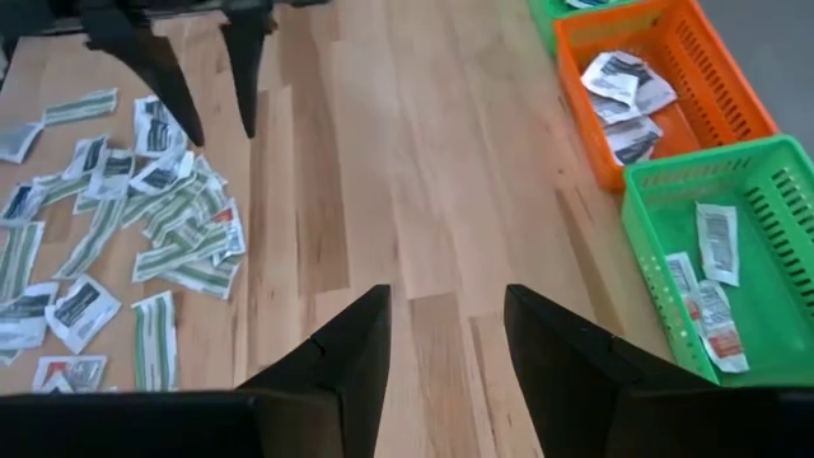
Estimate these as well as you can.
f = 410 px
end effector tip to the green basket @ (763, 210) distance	12 in.
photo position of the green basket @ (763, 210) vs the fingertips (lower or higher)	Higher.
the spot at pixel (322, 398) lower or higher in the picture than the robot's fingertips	Lower.
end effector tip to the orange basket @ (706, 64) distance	13 in.
